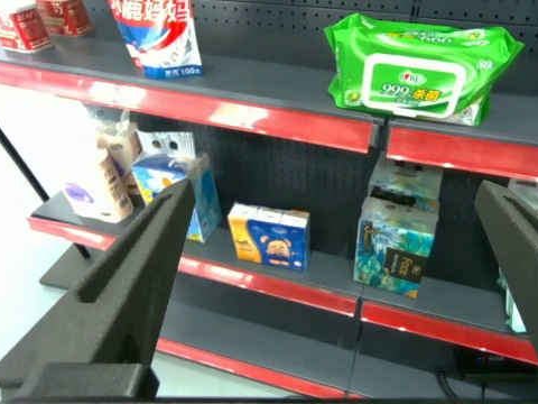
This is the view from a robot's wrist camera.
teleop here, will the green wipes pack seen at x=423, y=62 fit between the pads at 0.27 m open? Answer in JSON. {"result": true}
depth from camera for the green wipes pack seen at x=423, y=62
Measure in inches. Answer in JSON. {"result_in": 16.5}
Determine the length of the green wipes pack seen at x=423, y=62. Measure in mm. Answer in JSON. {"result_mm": 188}
